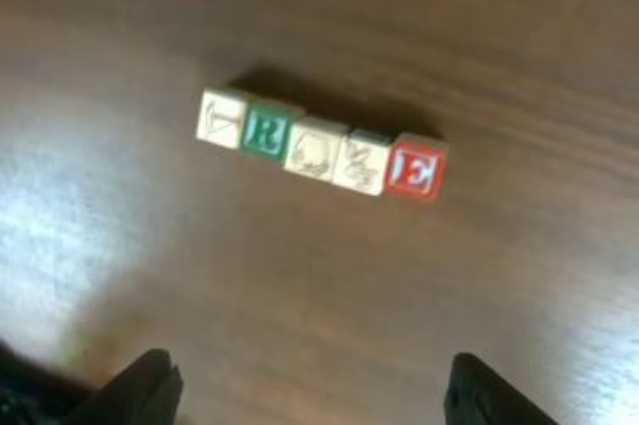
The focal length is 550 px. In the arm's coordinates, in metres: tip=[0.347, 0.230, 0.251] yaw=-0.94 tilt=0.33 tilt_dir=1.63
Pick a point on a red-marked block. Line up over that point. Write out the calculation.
Red-marked block: pixel (420, 153)
Spot straight below the gripper: (425, 135)
Gap right in the image ≈ 0.000 m
Gap up in the image ≈ -0.007 m
Image right, in the arm's axes = (cos(yaw), sin(yaw)) = (cos(-0.94), sin(-0.94)) = (0.590, -0.808)
Image up, in the arm's axes = (-sin(yaw), cos(yaw)) = (0.808, 0.590)
Move = gap right × image right + gap up × image up = 0.000 × (0.590, -0.808) + (-0.007) × (0.808, 0.590) = (-0.006, -0.004) m
New position = tip + move = (0.347, 0.230) + (-0.006, -0.004) = (0.341, 0.226) m
Distance to move = √((-0.006)² + (-0.004)²) = 0.007 m
Already lined up (within 0.02 m)? 0.007 < 0.02, so yes
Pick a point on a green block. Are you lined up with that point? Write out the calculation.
Green block: pixel (269, 119)
Spot straight below the gripper: (425, 135)
Gap right in the image ≈ -0.091 m
Gap up in the image ≈ 0.007 m
Image right, in the arm's axes = (cos(yaw), sin(yaw)) = (cos(-0.94), sin(-0.94)) = (0.590, -0.808)
Image up, in the arm's axes = (-sin(yaw), cos(yaw)) = (0.808, 0.590)
Move = gap right × image right + gap up × image up = -0.091 × (0.590, -0.808) + 0.007 × (0.808, 0.590) = (-0.048, 0.078) m
New position = tip + move = (0.347, 0.230) + (-0.048, 0.078) = (0.299, 0.308) m
Distance to move = √((-0.048)² + 0.078²) = 0.092 m
Lined up (within 0.02 m)? 0.092 ≥ 0.02, so no
